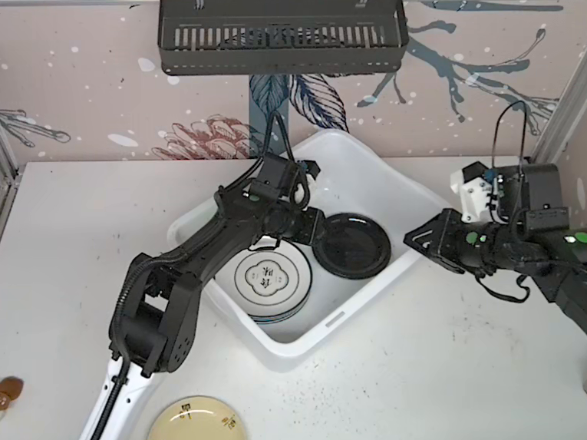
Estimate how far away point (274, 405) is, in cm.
89.6
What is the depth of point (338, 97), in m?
1.156
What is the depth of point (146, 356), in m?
0.669
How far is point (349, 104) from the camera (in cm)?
117.2
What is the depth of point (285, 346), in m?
0.805
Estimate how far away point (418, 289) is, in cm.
103.1
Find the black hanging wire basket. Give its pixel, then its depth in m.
(202, 34), 0.956 m
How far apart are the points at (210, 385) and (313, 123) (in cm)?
59.7
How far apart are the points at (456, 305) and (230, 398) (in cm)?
44.1
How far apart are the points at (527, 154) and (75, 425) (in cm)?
109.4
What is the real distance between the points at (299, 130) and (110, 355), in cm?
68.9
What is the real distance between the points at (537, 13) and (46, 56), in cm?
91.3
